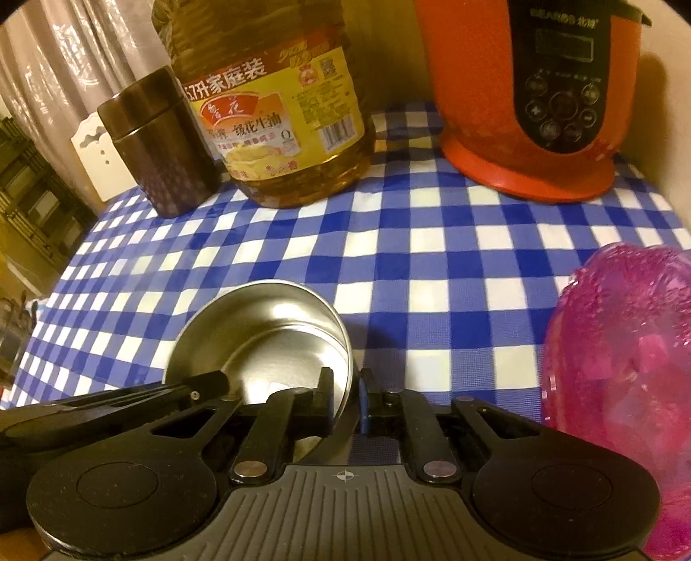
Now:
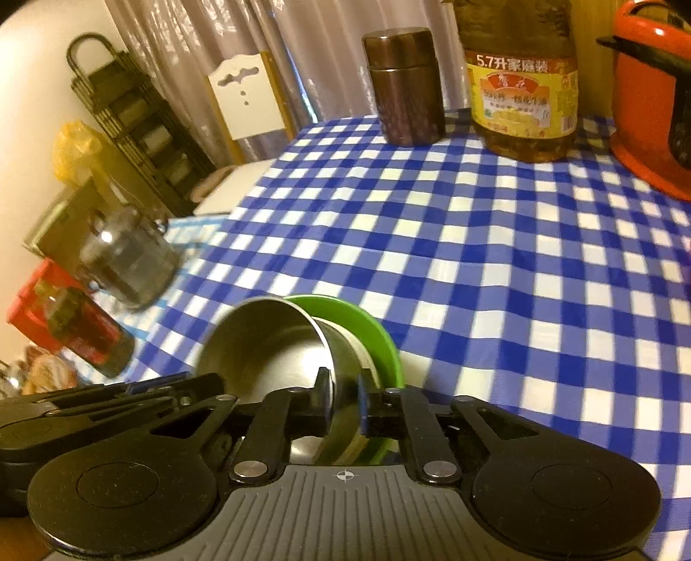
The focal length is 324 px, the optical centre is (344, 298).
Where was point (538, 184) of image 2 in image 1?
[291, 244]
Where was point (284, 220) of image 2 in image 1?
[58, 340]
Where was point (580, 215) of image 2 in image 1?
[339, 289]
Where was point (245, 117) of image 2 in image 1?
[108, 176]
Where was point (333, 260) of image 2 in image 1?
[74, 395]
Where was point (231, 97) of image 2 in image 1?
[93, 158]
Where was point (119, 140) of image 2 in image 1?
[9, 215]
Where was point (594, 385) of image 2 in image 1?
out of view
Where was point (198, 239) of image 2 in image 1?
hidden
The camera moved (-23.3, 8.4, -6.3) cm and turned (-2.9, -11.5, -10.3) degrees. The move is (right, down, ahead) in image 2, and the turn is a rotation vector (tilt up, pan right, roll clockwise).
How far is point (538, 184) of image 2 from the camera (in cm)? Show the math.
In image 1: (291, 244)
Lens distortion: too large to triangulate
Depth ≈ 34.8 cm
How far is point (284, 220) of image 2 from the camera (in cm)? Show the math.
In image 1: (58, 340)
Lens distortion: too large to triangulate
Depth ≈ 43.6 cm
